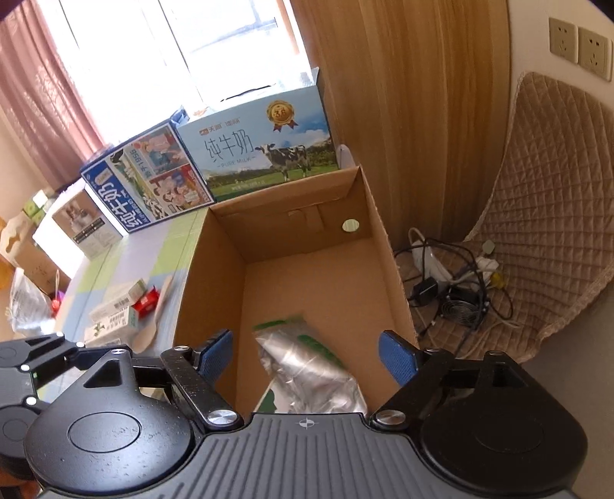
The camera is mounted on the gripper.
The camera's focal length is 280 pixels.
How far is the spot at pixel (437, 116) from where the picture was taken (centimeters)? It's roughly 54 centimeters from the lens.
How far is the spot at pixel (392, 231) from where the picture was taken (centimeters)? It's roughly 80 centimeters from the lens.
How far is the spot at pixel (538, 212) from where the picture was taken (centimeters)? It's roughly 43 centimeters from the lens.
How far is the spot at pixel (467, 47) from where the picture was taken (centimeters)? It's roughly 40 centimeters from the lens.
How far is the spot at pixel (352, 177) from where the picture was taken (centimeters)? It's roughly 34 centimeters from the lens.
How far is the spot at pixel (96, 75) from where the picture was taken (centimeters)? It's roughly 92 centimeters from the lens.
